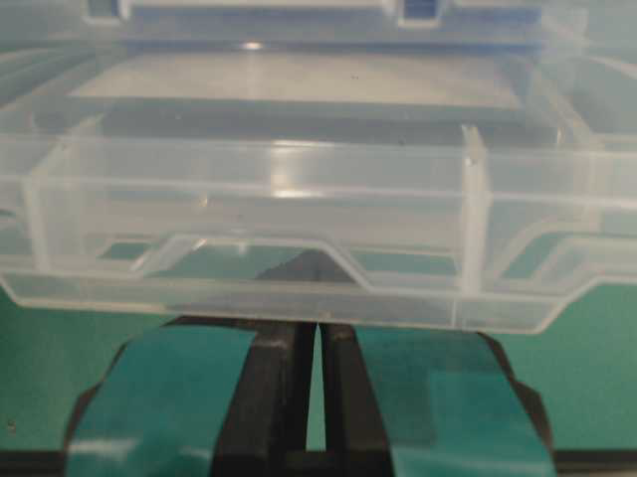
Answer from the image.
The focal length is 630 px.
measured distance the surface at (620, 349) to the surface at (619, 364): 0.008 m
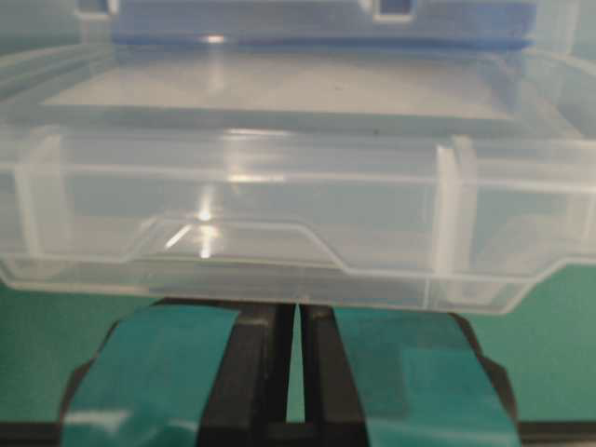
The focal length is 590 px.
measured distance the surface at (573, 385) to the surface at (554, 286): 0.054 m
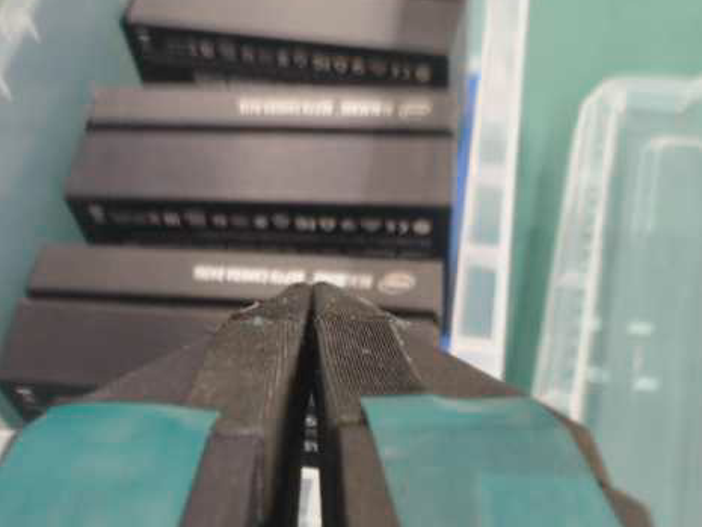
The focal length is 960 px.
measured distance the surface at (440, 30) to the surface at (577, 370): 0.159 m
